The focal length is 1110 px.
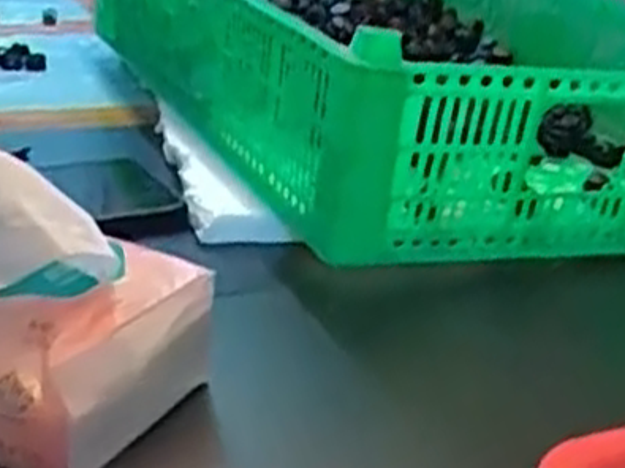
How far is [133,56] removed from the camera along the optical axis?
0.833 metres

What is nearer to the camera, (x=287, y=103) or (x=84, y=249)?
(x=84, y=249)

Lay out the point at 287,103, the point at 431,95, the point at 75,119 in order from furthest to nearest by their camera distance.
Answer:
1. the point at 75,119
2. the point at 287,103
3. the point at 431,95

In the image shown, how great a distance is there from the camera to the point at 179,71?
75.9 cm

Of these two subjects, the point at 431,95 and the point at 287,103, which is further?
the point at 287,103

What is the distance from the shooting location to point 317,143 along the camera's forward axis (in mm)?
561

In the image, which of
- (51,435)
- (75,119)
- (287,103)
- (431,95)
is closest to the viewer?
(51,435)

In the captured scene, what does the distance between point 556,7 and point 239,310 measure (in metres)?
0.399

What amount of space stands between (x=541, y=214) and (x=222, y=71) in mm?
214

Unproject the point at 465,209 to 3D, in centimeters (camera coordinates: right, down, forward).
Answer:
(7.8, -1.2, 56.2)

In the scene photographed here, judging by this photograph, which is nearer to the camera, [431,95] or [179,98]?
[431,95]

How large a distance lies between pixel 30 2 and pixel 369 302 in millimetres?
624

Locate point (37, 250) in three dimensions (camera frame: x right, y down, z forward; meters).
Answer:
(-0.094, 0.006, 0.379)

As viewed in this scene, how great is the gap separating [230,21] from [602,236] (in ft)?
0.793

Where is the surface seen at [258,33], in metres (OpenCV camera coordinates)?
(-0.029, -0.109, 0.604)

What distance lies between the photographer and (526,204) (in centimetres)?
57.7

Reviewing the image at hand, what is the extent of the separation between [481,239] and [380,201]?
70mm

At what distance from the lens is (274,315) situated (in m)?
0.533

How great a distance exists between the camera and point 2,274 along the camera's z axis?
1.228ft

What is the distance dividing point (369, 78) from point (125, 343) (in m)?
0.191

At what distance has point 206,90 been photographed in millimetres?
711

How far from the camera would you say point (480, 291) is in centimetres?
56.7

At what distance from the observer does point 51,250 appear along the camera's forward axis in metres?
0.381
